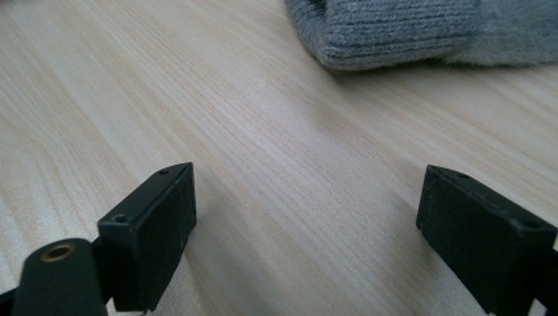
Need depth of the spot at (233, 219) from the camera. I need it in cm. approximately 10.5 cm
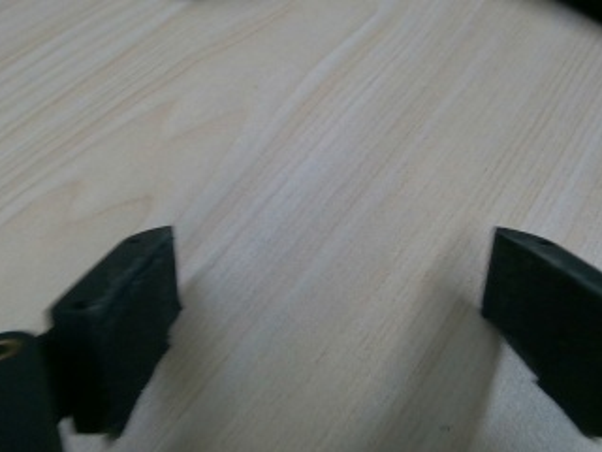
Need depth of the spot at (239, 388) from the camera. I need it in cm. approximately 9.6 cm
